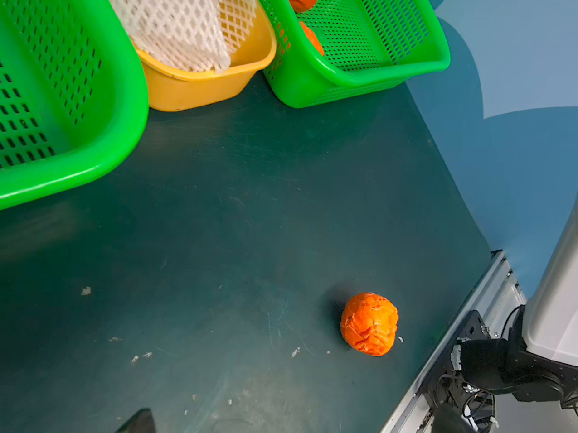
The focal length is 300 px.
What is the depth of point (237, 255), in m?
0.294
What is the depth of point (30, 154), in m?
0.222
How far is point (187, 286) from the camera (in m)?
0.261
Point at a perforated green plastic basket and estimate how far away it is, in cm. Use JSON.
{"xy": [5, 83], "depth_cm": 22.1}
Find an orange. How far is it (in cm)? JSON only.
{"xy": [368, 326], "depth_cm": 30.3}
